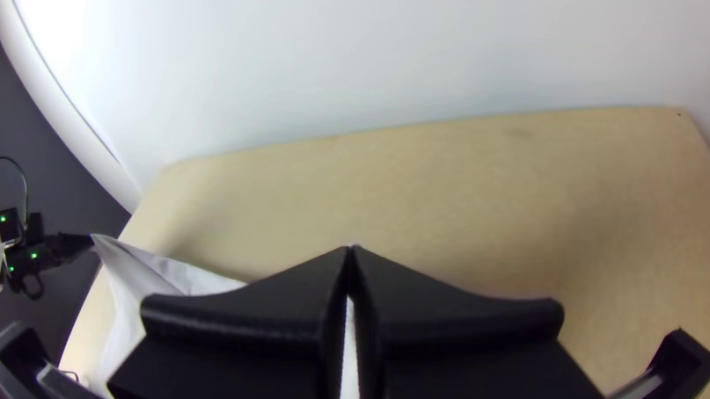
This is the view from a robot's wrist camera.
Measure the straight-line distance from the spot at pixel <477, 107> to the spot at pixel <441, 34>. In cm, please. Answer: Estimated: 12.9 centimeters.
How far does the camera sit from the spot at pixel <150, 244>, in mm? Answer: The depth is 536 millimeters.
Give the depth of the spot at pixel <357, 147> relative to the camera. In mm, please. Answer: The depth is 467 millimeters.
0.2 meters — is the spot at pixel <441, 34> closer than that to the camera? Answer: no
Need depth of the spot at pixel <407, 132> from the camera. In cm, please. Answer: Estimated at 44.3 centimeters.
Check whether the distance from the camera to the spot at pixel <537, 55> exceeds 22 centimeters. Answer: yes
